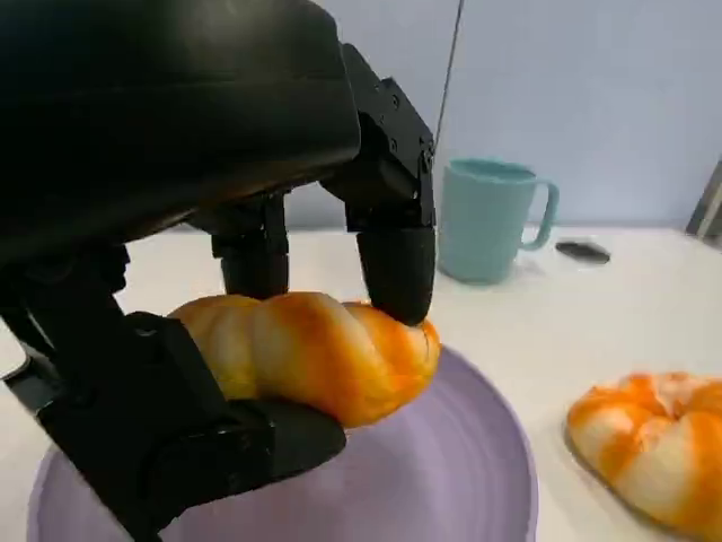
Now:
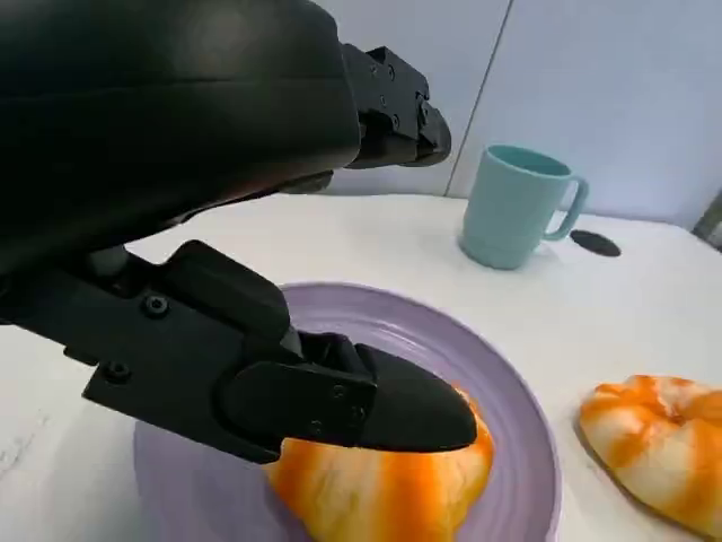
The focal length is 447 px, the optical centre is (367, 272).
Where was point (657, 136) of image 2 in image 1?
[628, 139]
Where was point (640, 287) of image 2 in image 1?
[632, 289]
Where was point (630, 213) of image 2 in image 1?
[617, 221]
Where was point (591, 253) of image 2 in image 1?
[577, 261]
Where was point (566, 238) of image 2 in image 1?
[548, 248]
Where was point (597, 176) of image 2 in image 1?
[572, 183]
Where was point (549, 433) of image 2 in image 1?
[526, 441]
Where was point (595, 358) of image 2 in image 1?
[585, 364]
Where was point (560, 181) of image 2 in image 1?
[525, 186]
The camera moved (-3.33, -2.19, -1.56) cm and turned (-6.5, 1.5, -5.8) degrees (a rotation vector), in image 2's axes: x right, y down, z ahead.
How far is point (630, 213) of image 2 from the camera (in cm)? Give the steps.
Match in image 1: (617, 221)
Lens distortion: small
Corrected for the turn = (617, 221) rotated by (6.5, -1.5, 5.8) degrees = (612, 195)
Shift in x = 612 - 630 = -18 px
Pixels from centre = 612 - 367 = 245 px
Depth = (focal length * move right - pixels from centre * move ahead) / shift = (447 * (-3.33) - 245 * (-1.56)) / (-18) = (-1488.51 - (-382.2)) / (-18) = -1106.31 / (-18) = 61.5 cm
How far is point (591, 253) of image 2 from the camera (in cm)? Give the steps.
Match in image 1: (577, 261)
Lens distortion: small
Corrected for the turn = (577, 261) rotated by (6.5, -1.5, 5.8) degrees = (567, 231)
Shift in x = 567 - 591 = -24 px
Pixels from centre = 567 - 367 = 200 px
Depth = (focal length * move right - pixels from centre * move ahead) / shift = (447 * (-3.33) - 200 * (-1.56)) / (-24) = (-1488.51 - (-312)) / (-24) = -1176.51 / (-24) = 49.0 cm
